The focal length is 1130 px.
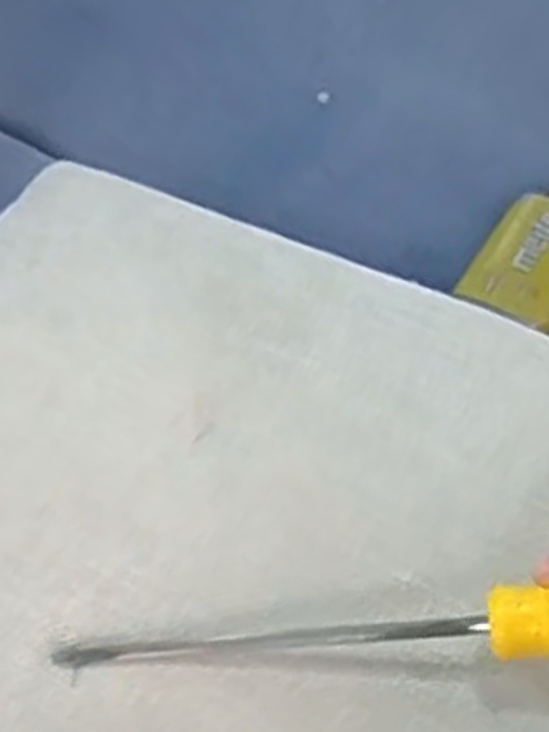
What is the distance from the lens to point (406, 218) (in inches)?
23.22

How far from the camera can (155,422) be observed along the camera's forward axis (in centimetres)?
41.7

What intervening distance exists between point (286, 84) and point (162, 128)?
76 mm

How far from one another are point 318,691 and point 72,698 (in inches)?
3.13

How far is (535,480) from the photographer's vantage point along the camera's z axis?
0.41 meters

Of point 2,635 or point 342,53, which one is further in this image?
point 342,53

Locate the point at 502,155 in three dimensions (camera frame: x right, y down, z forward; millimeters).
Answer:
(122, -111, 615)

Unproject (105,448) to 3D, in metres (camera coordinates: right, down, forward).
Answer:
(-0.061, 0.030, 0.410)

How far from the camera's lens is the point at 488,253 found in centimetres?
51.9

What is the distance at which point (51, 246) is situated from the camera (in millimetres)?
475

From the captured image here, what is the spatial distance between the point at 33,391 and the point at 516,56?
375 millimetres

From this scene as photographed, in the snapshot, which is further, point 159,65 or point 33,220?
point 159,65

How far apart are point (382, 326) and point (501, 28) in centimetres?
30.0

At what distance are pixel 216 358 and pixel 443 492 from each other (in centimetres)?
10.1

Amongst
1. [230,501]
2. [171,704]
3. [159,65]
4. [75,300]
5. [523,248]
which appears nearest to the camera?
[171,704]

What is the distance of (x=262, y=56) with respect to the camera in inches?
26.22

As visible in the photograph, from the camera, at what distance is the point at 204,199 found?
600 mm

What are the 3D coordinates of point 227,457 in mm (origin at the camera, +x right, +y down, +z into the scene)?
(-17, 33, 409)

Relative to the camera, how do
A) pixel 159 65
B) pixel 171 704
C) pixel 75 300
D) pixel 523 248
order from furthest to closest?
pixel 159 65, pixel 523 248, pixel 75 300, pixel 171 704

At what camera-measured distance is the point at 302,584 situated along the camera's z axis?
377mm

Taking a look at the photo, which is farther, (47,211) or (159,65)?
(159,65)

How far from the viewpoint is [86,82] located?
25.75 inches

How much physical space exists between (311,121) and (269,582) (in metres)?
0.33
